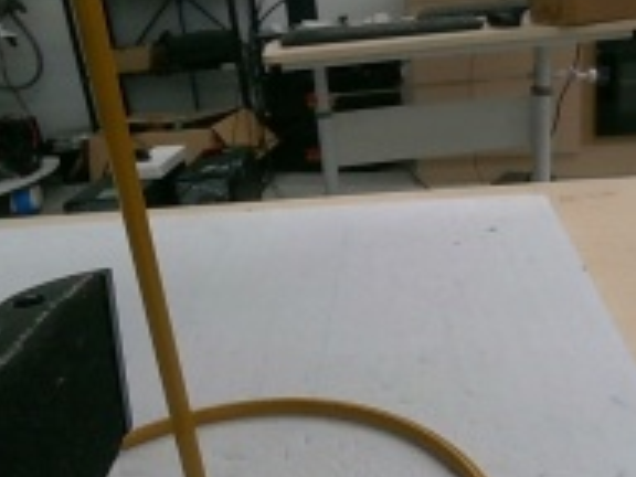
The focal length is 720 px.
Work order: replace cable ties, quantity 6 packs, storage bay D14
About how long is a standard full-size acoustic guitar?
A full-size acoustic guitar is about 1 metre long.
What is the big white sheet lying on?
The white sheet is lying on a light wood-coloured tabletop.
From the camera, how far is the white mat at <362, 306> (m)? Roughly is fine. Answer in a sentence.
That's 0.35m.
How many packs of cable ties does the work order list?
6 packs
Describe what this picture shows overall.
A pale work surface fills the lower part of the view, with a dark, blocky object at the left edge and a yellow-brown strip and curved band in front. Behind it is a cluttered workspace with a desk, cardboard and black shelving.
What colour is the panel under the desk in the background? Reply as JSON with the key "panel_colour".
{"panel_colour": "grey"}
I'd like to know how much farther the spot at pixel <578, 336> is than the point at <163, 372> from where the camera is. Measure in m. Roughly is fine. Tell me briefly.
Around 0.12m deeper.
